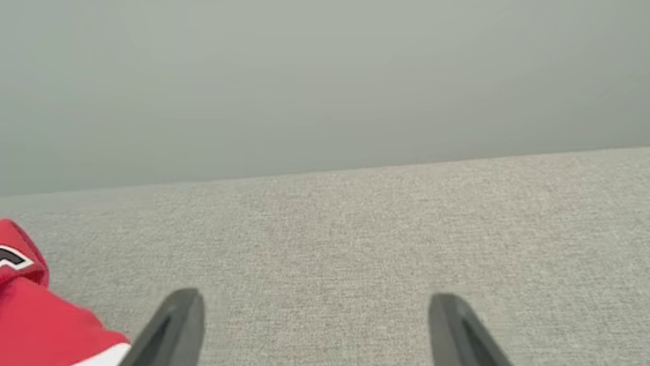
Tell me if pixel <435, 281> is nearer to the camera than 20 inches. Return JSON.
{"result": true}
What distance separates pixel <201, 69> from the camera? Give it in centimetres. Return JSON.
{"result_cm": 60.6}
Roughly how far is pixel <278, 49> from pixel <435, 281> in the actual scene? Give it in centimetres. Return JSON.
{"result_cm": 37.1}
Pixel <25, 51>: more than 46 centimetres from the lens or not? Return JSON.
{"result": true}
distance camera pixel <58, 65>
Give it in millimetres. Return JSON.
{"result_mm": 615}
